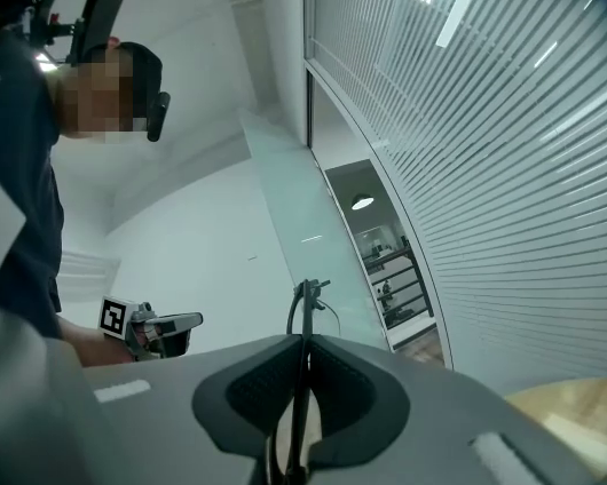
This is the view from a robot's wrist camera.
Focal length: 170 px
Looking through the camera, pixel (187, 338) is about twenty-seven centimetres away.
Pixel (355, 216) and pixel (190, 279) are three hundred four centimetres apart.
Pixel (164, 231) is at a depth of one hundred seventy-one centimetres.
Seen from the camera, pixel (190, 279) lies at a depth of one hundred fifty-nine centimetres.
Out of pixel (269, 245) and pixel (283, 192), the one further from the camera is pixel (269, 245).
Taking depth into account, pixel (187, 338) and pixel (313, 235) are ninety-one centimetres apart.
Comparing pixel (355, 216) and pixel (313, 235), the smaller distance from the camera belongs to pixel (313, 235).
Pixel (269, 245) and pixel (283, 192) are seventy-two centimetres apart.
